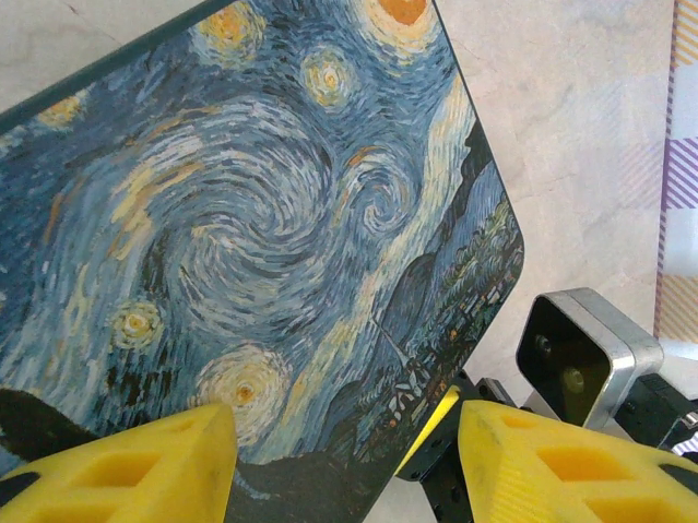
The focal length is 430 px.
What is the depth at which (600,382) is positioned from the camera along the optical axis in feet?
0.469

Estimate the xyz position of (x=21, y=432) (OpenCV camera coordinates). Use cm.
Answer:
(-5.5, 2.9, 7.1)

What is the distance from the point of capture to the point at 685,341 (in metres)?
0.574

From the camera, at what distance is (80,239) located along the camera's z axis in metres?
0.073

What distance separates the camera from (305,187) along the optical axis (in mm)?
99

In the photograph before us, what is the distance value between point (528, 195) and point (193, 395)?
11.22 inches

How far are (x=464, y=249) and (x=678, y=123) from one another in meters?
0.584

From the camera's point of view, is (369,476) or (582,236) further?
(582,236)

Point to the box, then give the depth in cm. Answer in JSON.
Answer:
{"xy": [272, 217], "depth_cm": 9.5}

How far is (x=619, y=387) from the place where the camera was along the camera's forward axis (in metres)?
0.143

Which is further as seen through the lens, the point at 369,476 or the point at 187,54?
the point at 369,476

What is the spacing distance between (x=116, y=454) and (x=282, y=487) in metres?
0.048

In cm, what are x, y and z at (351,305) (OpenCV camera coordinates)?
(0.1, 1.1, 11.3)

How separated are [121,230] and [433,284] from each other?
0.088 metres

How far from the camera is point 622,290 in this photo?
1.478ft

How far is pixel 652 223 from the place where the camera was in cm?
49.4

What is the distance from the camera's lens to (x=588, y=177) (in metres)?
0.373
